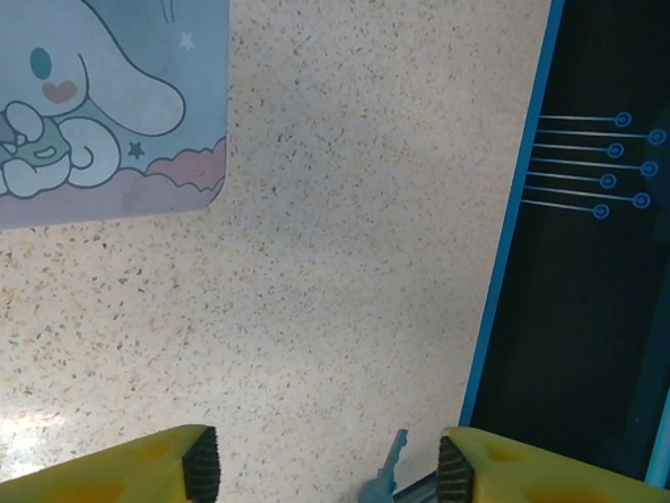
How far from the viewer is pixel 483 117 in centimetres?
53.4

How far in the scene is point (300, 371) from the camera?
0.379 meters

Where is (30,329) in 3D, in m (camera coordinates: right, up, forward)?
(-0.136, -0.035, 0.223)

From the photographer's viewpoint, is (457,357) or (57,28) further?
(457,357)

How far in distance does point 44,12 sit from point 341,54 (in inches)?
9.25

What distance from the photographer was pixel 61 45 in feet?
0.471

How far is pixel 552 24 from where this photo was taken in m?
0.654

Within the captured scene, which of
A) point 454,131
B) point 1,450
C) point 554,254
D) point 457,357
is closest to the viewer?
point 1,450

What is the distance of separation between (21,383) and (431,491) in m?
0.510

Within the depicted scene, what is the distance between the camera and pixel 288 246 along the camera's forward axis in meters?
0.343

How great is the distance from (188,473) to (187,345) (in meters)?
0.227

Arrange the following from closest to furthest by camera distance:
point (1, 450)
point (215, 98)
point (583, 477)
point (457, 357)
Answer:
point (583, 477) → point (215, 98) → point (1, 450) → point (457, 357)

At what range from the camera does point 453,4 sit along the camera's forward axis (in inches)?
17.54

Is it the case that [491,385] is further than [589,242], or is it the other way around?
[491,385]

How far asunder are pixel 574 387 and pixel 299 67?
526 mm

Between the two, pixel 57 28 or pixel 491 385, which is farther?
pixel 491 385

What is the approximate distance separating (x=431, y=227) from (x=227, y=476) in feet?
0.926

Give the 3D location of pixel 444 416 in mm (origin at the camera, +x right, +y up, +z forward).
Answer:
(129, -196, 605)

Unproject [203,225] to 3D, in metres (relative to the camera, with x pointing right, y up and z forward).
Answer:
(-0.074, 0.014, 0.286)

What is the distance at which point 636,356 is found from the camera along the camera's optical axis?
0.594 metres

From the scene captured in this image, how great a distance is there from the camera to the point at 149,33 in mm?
163

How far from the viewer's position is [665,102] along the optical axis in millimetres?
595

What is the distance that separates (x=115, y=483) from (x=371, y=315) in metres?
0.378
